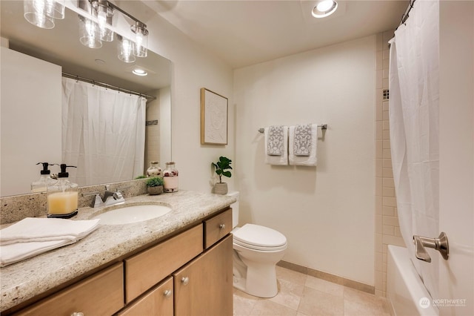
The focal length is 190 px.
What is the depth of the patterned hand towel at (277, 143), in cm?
188.9
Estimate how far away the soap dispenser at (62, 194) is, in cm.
77.1
